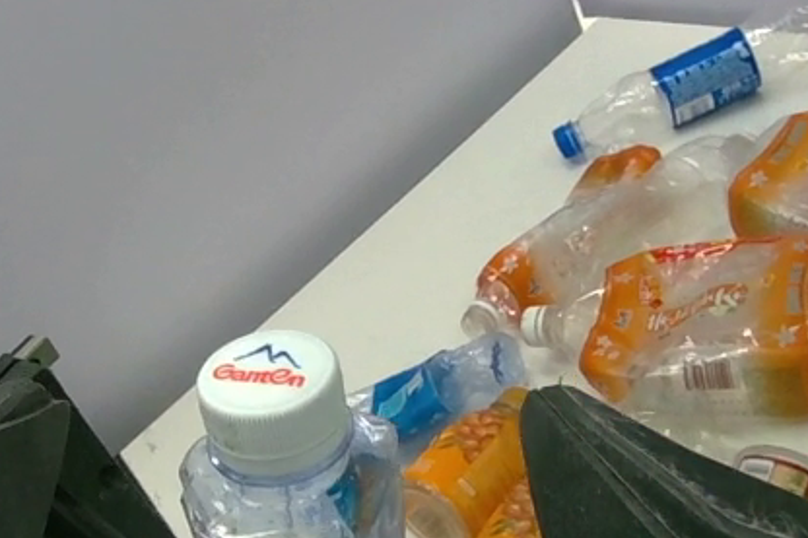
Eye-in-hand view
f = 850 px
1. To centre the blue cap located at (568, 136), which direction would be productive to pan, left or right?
right
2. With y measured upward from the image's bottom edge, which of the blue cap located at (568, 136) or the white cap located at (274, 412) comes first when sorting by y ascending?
the white cap
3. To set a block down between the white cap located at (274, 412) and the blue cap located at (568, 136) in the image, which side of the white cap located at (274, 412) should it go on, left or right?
right
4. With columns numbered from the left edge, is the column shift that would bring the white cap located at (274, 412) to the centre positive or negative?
positive
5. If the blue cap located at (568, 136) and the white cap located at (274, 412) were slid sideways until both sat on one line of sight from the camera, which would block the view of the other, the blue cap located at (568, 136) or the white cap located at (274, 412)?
the white cap
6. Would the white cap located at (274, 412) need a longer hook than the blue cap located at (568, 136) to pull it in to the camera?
no
